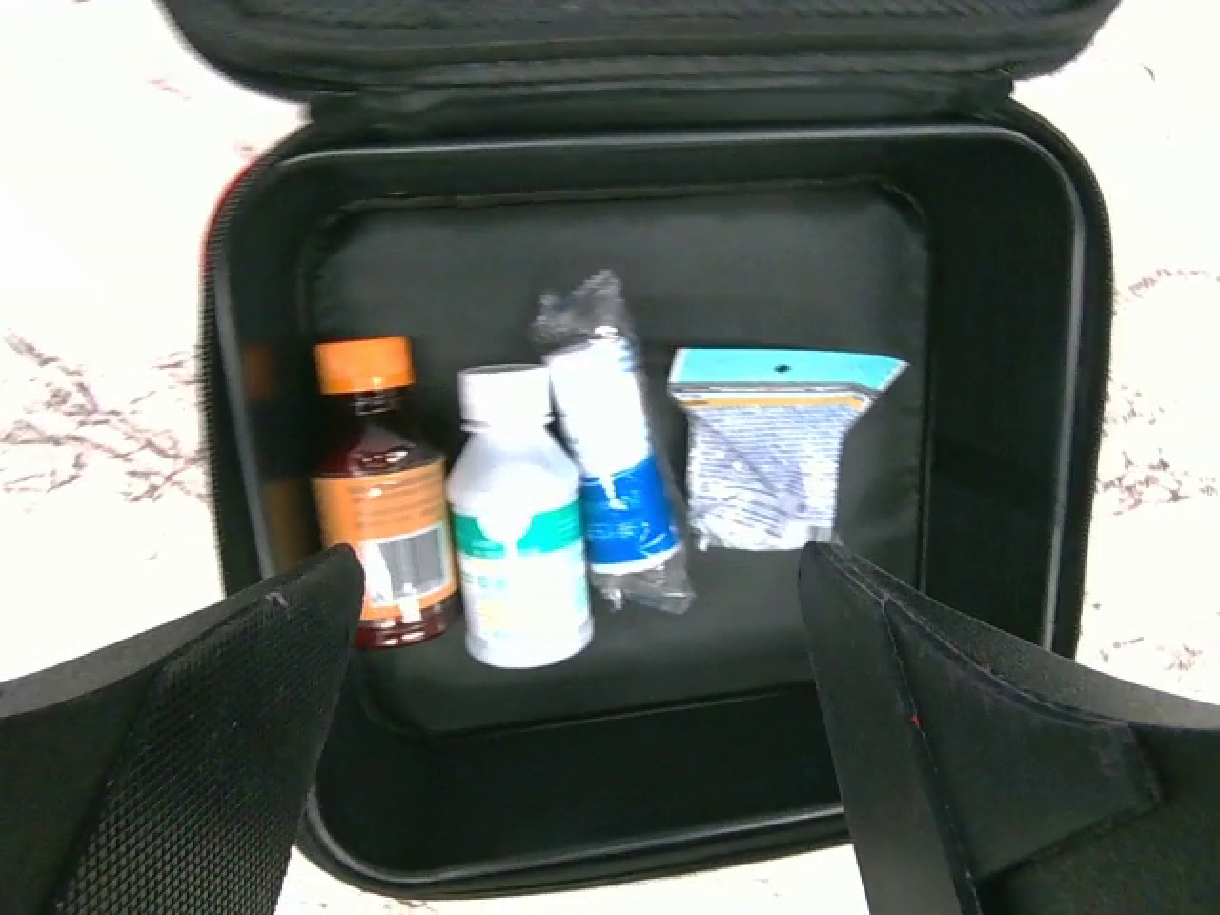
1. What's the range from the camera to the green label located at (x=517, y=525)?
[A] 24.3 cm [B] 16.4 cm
[A] 24.3 cm
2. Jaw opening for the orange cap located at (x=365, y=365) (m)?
0.016 m
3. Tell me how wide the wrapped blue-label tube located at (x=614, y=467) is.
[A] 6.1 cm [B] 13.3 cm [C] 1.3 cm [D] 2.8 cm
[D] 2.8 cm
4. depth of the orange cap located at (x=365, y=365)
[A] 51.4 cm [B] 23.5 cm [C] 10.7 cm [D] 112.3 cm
[B] 23.5 cm
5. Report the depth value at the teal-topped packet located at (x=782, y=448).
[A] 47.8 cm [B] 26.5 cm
[B] 26.5 cm
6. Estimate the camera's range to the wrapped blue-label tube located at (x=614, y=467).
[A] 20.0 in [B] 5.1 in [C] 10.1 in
[C] 10.1 in
